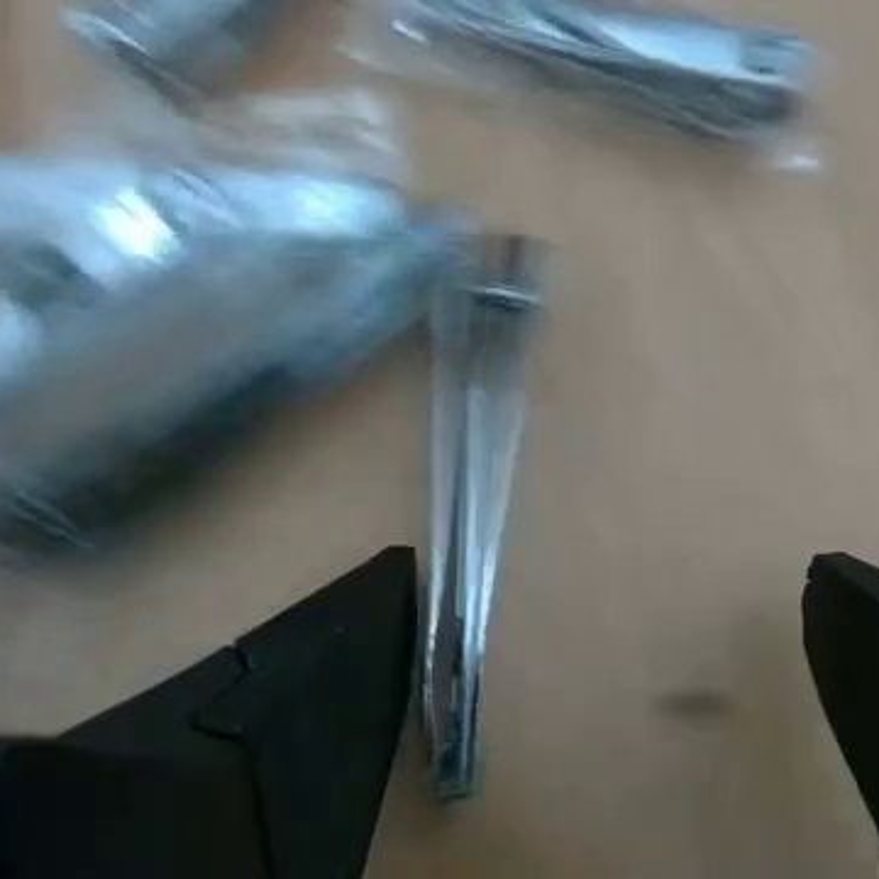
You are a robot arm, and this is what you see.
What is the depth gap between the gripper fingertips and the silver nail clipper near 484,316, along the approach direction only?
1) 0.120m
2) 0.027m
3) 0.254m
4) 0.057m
2
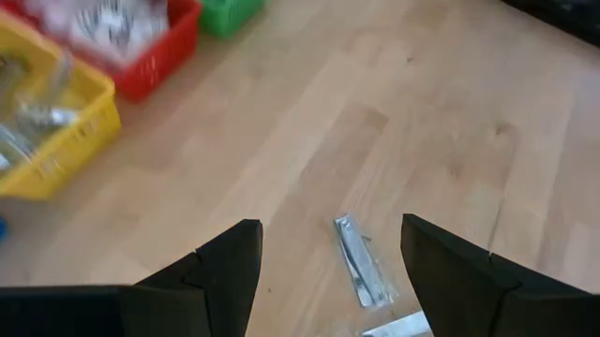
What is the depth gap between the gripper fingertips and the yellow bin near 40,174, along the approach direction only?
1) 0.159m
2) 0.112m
2
